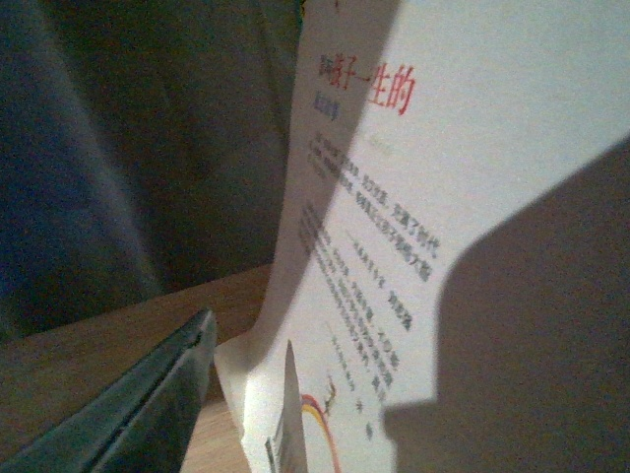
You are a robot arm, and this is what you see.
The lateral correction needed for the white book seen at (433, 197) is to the right.
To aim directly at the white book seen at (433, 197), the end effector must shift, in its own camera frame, up.
